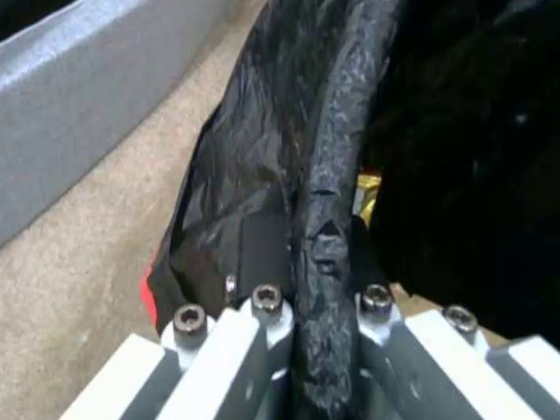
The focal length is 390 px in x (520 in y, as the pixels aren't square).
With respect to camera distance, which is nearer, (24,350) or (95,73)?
(24,350)

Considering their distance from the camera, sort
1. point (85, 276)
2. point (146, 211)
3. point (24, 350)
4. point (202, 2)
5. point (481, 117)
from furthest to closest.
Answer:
point (202, 2), point (146, 211), point (85, 276), point (24, 350), point (481, 117)

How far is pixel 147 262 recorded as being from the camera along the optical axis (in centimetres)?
51.5

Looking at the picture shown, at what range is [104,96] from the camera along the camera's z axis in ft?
1.741

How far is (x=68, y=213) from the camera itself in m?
0.534

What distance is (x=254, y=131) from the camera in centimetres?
15.2

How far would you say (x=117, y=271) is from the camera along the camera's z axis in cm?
50.3

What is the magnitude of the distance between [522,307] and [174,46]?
0.564 metres

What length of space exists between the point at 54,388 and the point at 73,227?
0.564 feet

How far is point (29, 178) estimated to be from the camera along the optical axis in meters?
0.479

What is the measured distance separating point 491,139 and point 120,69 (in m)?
0.486

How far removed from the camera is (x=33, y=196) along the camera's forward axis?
497 millimetres

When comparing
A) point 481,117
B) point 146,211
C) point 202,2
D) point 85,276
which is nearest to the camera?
point 481,117

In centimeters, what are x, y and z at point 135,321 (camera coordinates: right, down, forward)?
(-18.0, 10.4, 47.3)

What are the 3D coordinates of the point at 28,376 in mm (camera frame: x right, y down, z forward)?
(-287, 143, 422)

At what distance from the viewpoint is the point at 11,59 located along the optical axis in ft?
1.360

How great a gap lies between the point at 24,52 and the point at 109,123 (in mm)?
150

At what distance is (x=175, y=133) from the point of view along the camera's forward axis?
2.103 feet

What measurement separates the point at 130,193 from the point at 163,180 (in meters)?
0.052

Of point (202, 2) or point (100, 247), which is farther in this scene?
point (202, 2)

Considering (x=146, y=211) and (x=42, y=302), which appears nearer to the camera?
(x=42, y=302)

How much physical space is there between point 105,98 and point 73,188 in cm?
11.2

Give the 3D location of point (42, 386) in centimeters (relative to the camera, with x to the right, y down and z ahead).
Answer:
(-26.9, 15.0, 42.0)
